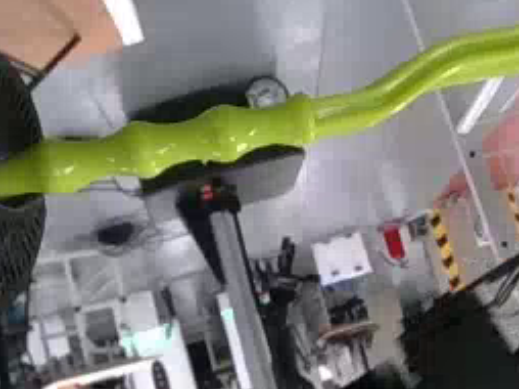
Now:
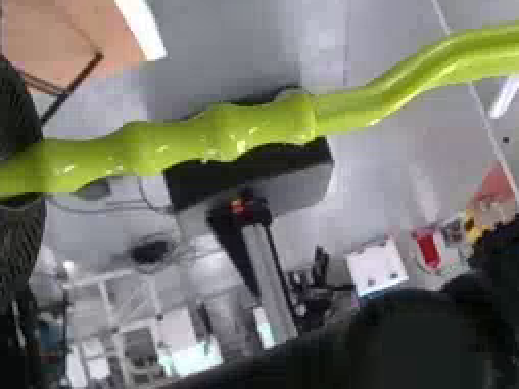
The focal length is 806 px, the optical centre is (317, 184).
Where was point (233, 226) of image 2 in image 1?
[202, 212]
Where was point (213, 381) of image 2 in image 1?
moved
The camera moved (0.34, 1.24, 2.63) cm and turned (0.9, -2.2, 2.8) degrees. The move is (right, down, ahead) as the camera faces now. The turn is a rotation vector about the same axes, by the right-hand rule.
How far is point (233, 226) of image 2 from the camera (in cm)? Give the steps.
In image 1: (202, 212)
Lens distortion: small
Corrected for the turn = (202, 212) rotated by (-0.9, 2.2, -2.8) degrees = (235, 229)
Parallax in y = 229 - 226 = 3 px, too small to triangulate
Estimated depth ≈ 297.8 cm
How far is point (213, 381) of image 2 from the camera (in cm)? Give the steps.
In image 1: it moved, so can't triangulate
Estimated depth ≈ 38.9 cm
